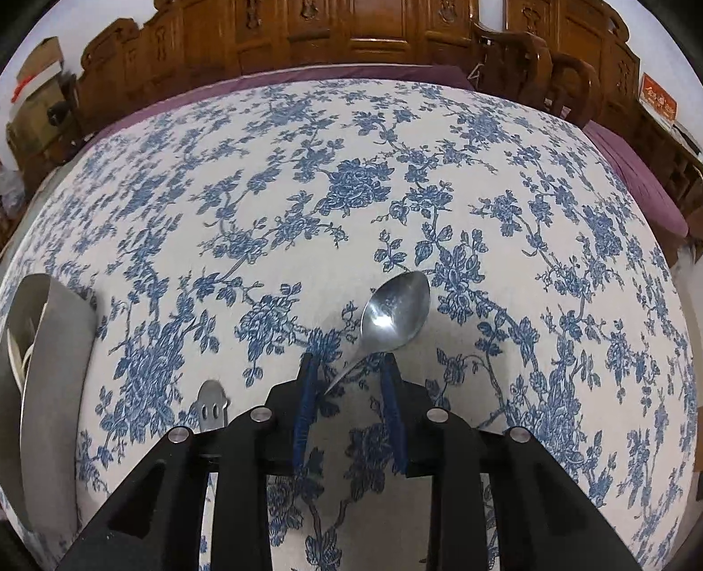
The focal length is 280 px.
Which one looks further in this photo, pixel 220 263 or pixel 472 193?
pixel 472 193

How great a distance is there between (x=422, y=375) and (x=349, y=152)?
0.616 feet

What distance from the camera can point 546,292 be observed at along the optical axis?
144 mm

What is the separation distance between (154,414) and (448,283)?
7.32 inches

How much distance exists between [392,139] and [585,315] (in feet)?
0.71

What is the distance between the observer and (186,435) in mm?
60

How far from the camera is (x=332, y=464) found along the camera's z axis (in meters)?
0.10

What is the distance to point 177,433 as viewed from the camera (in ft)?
0.20

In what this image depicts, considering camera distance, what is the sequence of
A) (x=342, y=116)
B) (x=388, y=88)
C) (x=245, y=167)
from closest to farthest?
(x=245, y=167) → (x=342, y=116) → (x=388, y=88)

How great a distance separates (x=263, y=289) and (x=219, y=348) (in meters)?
0.04

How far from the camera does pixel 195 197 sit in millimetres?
204

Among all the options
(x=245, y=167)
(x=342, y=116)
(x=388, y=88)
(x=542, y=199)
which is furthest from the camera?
(x=388, y=88)

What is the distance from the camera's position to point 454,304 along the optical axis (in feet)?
0.47

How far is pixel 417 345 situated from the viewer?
0.13 metres

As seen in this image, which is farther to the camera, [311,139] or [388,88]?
[388,88]

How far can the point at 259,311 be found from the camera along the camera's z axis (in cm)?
14.5

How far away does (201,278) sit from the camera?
0.16 metres

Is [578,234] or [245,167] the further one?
[245,167]

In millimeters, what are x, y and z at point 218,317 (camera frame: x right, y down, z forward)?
(-76, 18, 144)

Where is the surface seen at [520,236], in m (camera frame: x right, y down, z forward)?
(0.119, -0.035, 0.166)

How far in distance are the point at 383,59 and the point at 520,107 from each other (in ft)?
2.20

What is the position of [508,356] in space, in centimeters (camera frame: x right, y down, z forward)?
(8.3, 3.7, 12.6)

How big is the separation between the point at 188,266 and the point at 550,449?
0.813 ft
